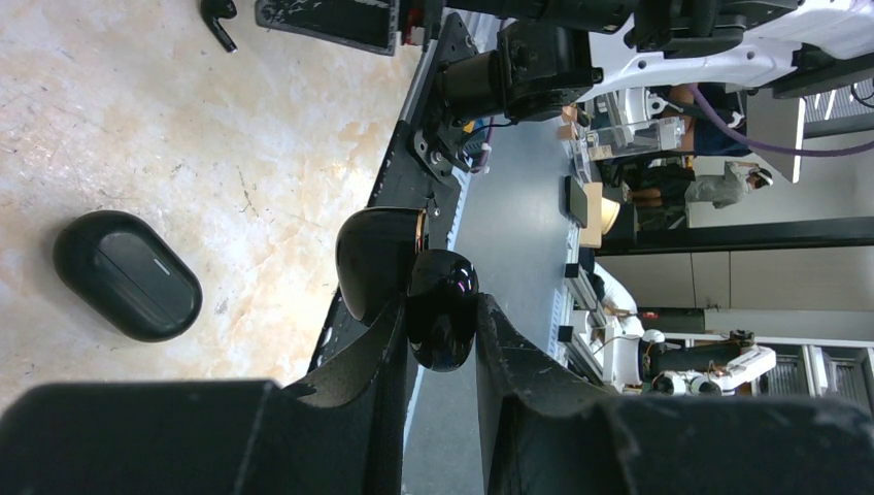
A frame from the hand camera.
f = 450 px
Operator: How far away does the glossy black earbud at <444, 283> sit from the point where this was shot? (in millimetres)
Robot: 129 mm
Operator: How far away does the charging case at <120, 267> sit from the point where this was shot? (in millimetres)
Robot: 187 mm
Operator: I'm curious how wide the glossy black earbud at <444, 283> is. (in millimetres)
Robot: 21 mm
